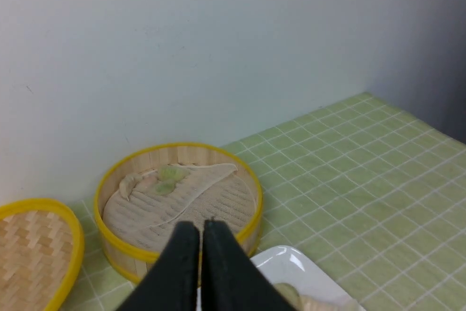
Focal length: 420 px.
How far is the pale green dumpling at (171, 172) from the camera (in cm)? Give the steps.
Real size ≈ 5.5 cm
Edge pixels: (157, 172), (188, 174)
Size in the image = √((188 - 157)² + (174 - 172)²) = 31 px
Distance = focal length · real size / size in the image = 420 · 5.5 / 31 = 74.5 cm
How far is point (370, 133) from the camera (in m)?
0.882
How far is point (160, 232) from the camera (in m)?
0.642
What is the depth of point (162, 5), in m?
0.627
